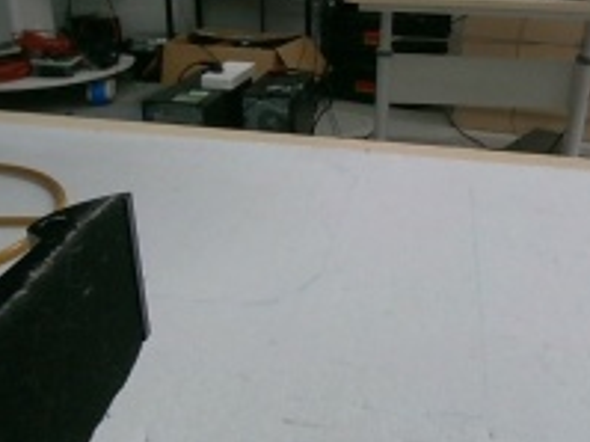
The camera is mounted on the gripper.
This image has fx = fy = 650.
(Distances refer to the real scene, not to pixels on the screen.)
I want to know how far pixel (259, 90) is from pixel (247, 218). 152.1 cm
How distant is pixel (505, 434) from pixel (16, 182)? 31.3 cm
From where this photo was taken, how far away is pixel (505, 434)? 19.8 cm
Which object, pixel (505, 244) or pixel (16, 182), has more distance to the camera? pixel (16, 182)
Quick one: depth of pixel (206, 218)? 34.7 cm
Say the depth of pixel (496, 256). 30.3 cm
